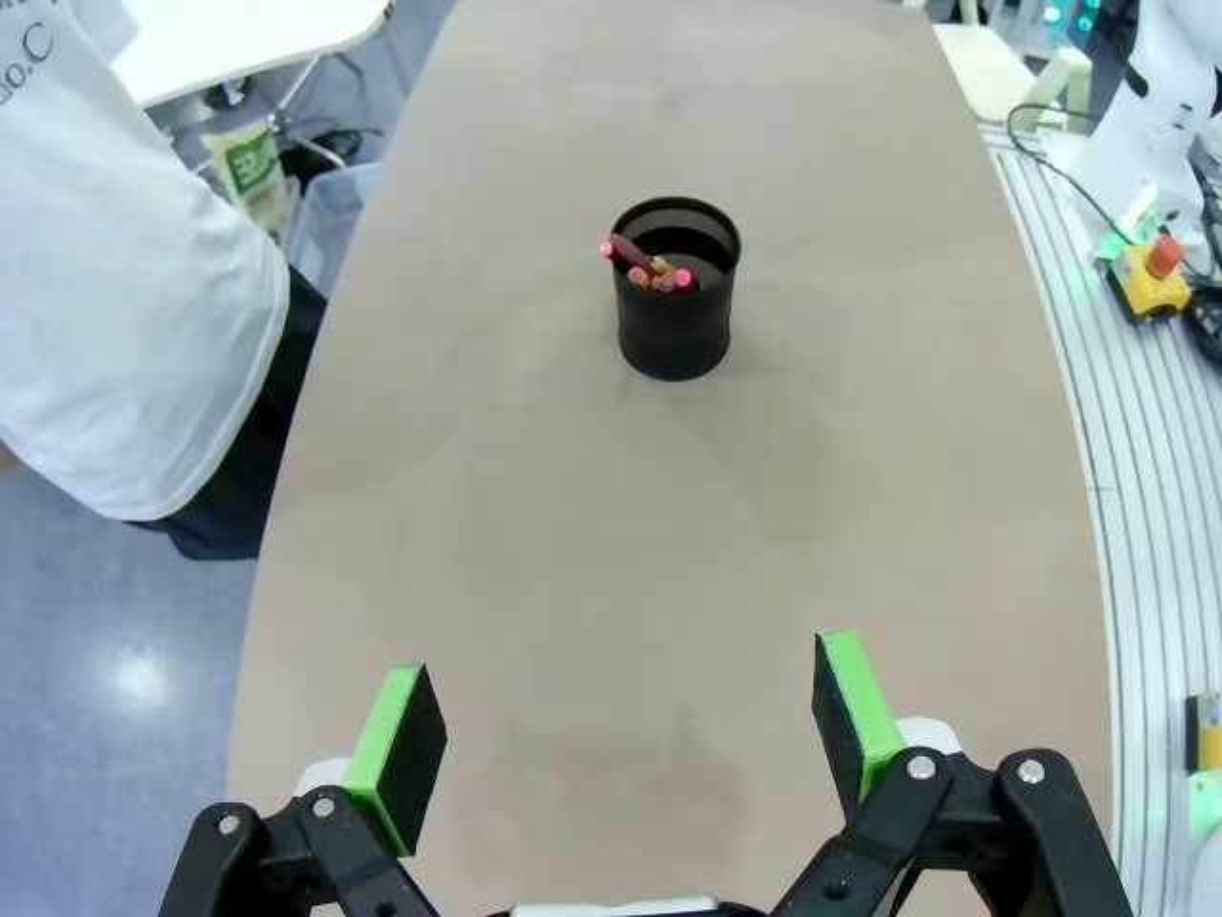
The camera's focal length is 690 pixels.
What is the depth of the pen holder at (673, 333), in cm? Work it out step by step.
Physical span ≈ 12.5 cm
Edge pixels: (675, 197), (675, 379)
Apparent span = 379 - 197 = 182 px
Depth = focal length · physical span / apparent span = 690 · 12.5 / 182 = 47.4 cm
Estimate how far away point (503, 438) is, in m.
0.479
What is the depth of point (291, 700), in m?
0.414
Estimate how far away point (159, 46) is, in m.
0.844
